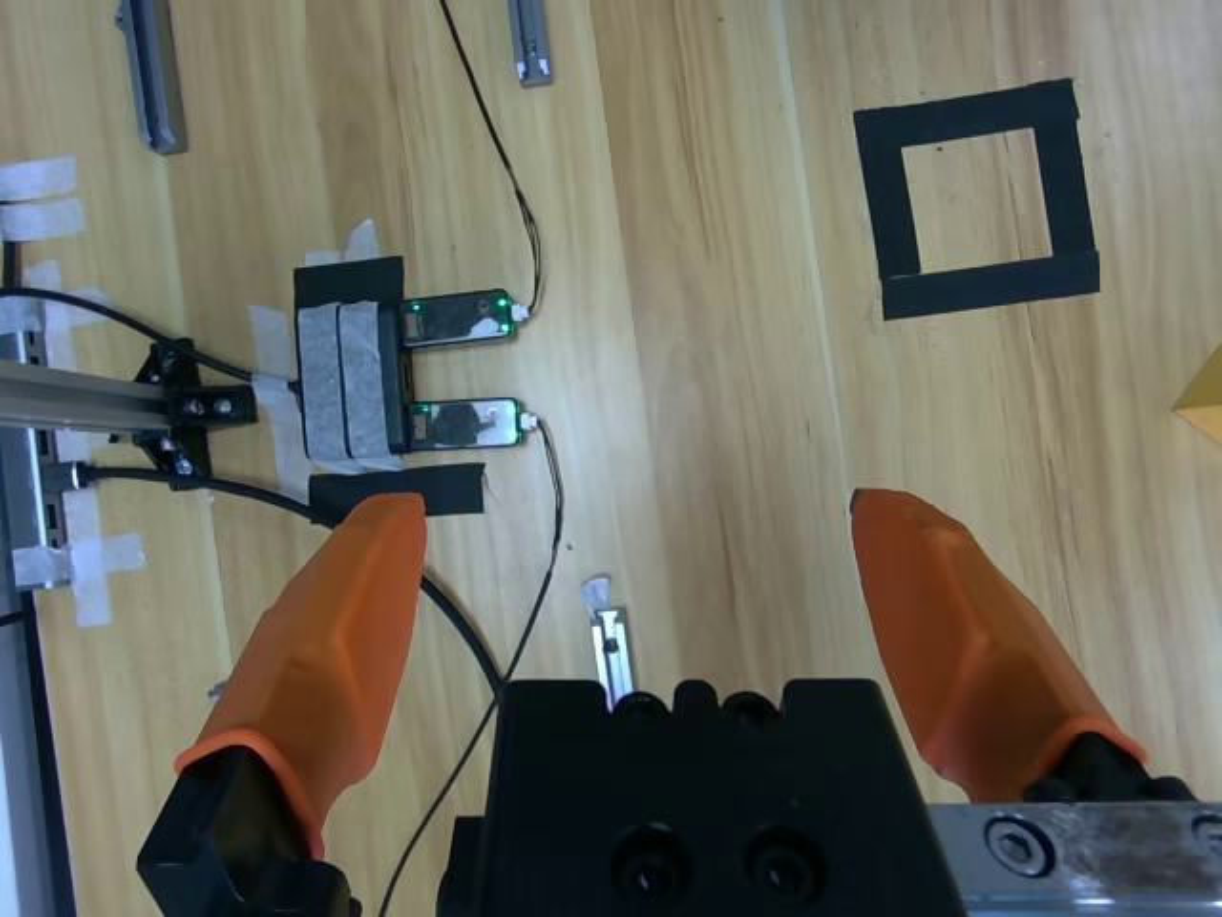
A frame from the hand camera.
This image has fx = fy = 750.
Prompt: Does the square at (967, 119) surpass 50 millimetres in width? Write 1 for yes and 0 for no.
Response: 1

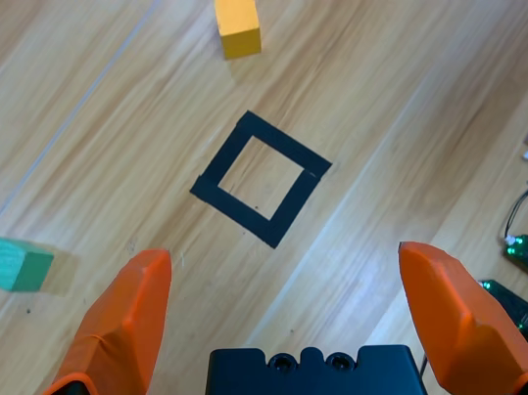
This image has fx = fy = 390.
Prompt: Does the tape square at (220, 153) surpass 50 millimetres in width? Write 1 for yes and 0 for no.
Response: 1

